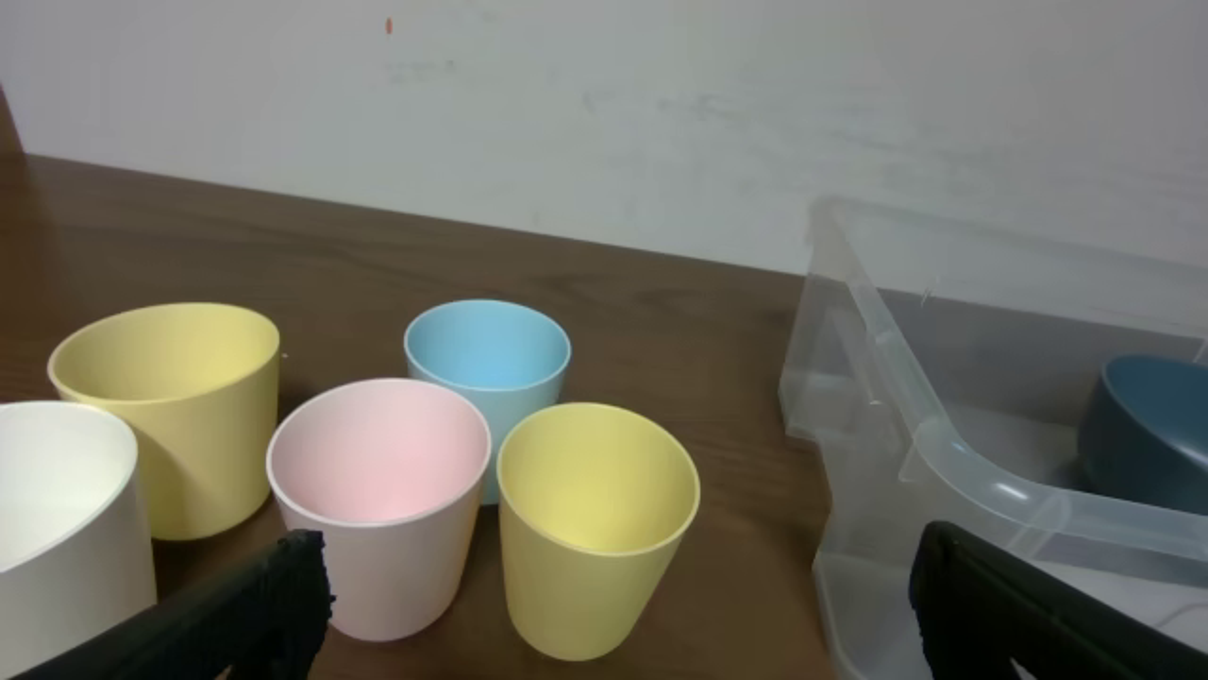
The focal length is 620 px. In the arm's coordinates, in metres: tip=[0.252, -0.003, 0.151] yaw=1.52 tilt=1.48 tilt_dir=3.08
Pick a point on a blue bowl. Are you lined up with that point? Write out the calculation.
Blue bowl: at (1142, 431)
Going straight down, the gripper lands: below the image
Gap right in the image ≈ 0.312 m
Gap up in the image ≈ 0.195 m
Image right, in the arm's axes = (cos(yaw), sin(yaw)) = (cos(1.52), sin(1.52)) = (0.051, 0.999)
Image up, in the arm's axes = (-sin(yaw), cos(yaw)) = (-0.999, 0.051)
Move = gap right * image right + gap up * image up = 0.312 * (0.051, 0.999) + 0.195 * (-0.999, 0.051) = (-0.179, 0.322) m
New position = tip + move = (0.252, -0.003) + (-0.179, 0.322) = (0.073, 0.319) m
Length of the move = sqrt((-0.179)^2 + 0.322^2) = 0.368 m
Lined up (within 0.02 m)? 0.368 >= 0.02, so no
